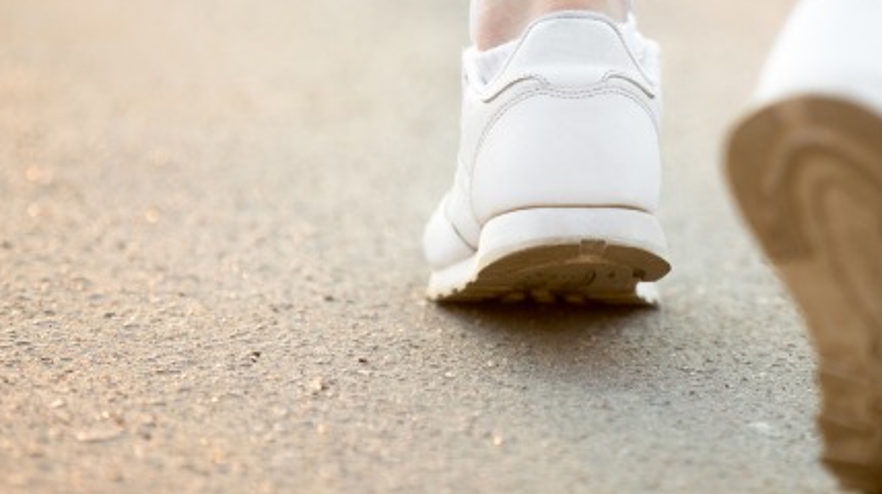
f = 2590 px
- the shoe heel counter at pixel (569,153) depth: 1127mm
